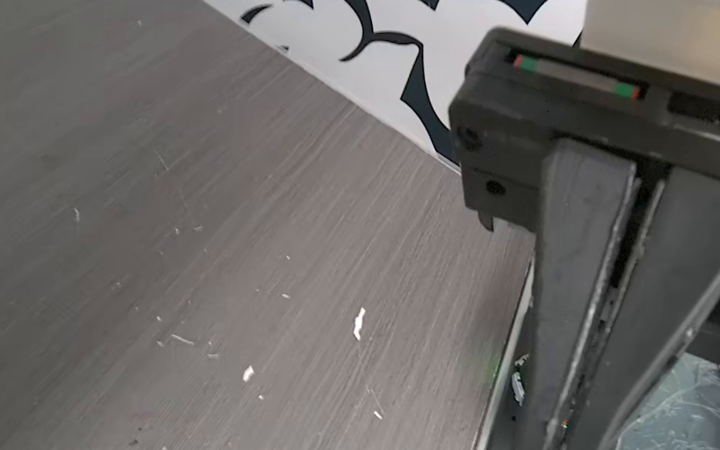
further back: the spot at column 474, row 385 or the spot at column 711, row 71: the spot at column 474, row 385
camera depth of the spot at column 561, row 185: 4.0 inches
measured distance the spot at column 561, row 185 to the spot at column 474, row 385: 17.6 inches
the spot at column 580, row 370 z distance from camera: 3.5 inches
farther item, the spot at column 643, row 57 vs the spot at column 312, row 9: the spot at column 312, row 9
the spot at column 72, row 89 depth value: 23.6 inches
